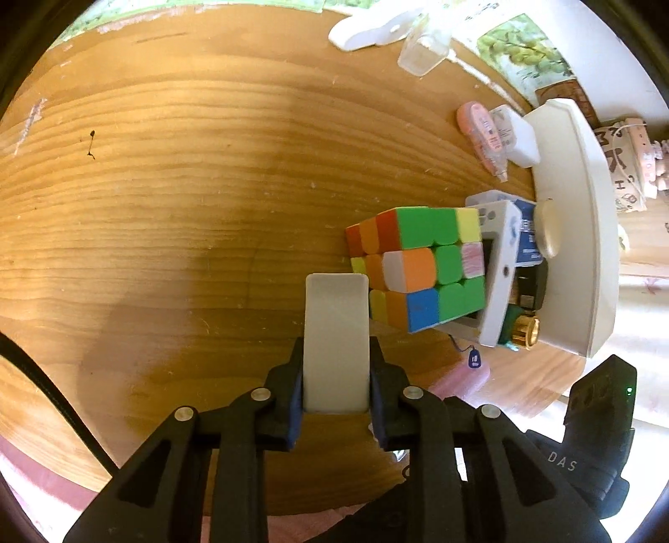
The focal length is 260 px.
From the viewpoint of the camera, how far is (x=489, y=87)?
204 millimetres

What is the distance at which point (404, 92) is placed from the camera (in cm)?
16.1

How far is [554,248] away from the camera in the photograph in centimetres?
16.6

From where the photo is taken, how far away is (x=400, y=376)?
9.1 cm

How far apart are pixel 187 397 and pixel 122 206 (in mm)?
118

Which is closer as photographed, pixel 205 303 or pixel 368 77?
pixel 205 303

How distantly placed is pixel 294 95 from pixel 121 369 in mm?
203

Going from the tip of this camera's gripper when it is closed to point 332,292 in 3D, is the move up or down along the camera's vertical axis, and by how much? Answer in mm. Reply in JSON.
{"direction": "up", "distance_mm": 30}

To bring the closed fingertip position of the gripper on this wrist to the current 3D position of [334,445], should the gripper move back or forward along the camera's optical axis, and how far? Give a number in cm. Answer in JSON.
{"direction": "forward", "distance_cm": 2.6}

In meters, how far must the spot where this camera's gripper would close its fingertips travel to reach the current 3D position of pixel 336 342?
0.036

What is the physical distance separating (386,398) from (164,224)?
0.445ft

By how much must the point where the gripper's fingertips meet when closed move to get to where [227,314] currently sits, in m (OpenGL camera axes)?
(-0.058, 0.016, 0.000)

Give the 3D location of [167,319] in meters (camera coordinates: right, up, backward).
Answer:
(-0.092, -0.022, -0.119)

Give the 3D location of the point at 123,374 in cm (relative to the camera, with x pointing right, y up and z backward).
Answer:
(-12.7, -5.7, -10.8)

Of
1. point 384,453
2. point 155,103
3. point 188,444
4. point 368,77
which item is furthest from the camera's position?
point 384,453

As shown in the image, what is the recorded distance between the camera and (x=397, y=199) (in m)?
0.162

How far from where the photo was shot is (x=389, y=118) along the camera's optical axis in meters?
0.158

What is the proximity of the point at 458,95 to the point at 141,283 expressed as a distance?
0.302 m

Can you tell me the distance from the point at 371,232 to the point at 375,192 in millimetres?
47

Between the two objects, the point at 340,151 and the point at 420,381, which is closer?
the point at 340,151

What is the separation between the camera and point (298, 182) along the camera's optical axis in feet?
0.459

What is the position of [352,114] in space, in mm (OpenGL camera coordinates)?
(12, 112, -148)

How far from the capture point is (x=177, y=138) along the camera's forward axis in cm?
11.3

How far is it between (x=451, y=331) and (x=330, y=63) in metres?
0.206

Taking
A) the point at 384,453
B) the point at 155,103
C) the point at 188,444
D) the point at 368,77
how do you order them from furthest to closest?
1. the point at 384,453
2. the point at 368,77
3. the point at 155,103
4. the point at 188,444

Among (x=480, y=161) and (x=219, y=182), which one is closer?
(x=219, y=182)

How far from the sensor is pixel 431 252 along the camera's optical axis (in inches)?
4.24
